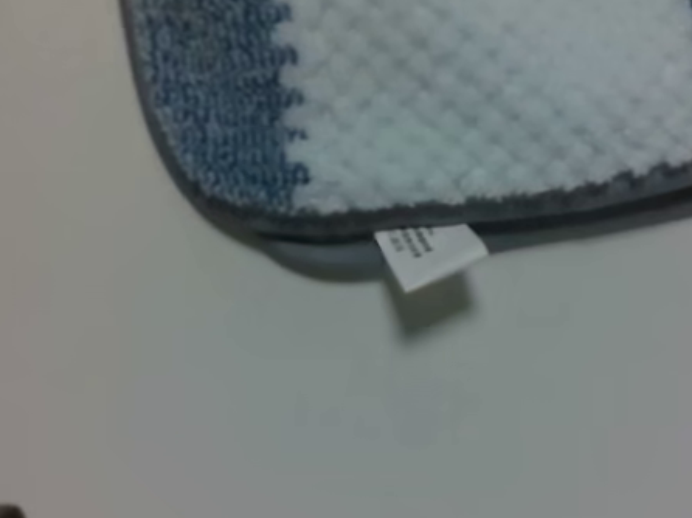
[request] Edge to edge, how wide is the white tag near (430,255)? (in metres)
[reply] 0.02
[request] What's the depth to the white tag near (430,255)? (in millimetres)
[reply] 205
